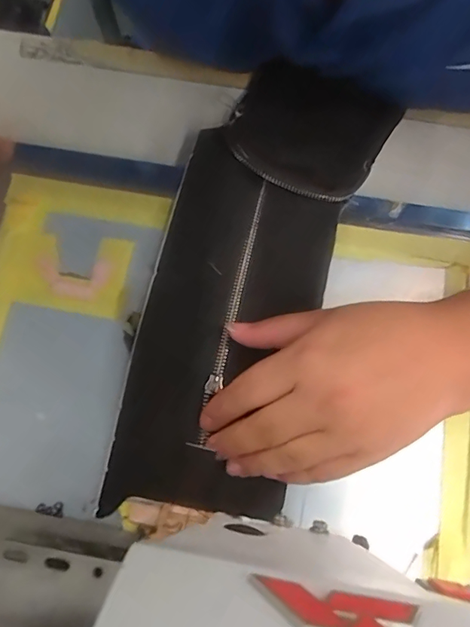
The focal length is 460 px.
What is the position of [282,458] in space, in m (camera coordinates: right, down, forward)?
(0.027, 0.082, 0.259)

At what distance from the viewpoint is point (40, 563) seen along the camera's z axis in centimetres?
27.1

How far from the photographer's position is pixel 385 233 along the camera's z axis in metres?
0.333

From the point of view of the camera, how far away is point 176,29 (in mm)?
353

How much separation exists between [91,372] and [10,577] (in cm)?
12.7

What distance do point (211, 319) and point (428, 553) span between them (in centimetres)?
20.1

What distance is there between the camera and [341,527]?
0.292 metres

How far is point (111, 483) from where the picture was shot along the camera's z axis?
0.294 meters

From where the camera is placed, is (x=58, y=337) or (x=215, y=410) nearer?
(x=215, y=410)

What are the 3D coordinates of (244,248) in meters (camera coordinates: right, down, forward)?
(0.007, -0.047, 0.328)

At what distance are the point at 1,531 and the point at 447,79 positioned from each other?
400 millimetres

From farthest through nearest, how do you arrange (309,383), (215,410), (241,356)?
(241,356), (215,410), (309,383)

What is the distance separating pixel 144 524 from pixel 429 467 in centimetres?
18.8

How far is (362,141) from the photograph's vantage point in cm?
33.8

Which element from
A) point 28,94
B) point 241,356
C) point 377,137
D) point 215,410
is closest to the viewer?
point 215,410

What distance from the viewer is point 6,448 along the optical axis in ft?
0.984

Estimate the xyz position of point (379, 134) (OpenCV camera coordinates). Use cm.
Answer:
(11.1, -13.7, 34.9)

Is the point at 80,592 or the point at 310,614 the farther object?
the point at 80,592

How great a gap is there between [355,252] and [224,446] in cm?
16.4

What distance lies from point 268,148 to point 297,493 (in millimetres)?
238

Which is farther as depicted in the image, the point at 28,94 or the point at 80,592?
the point at 28,94

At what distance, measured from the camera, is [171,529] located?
281mm

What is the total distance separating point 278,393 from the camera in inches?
9.97
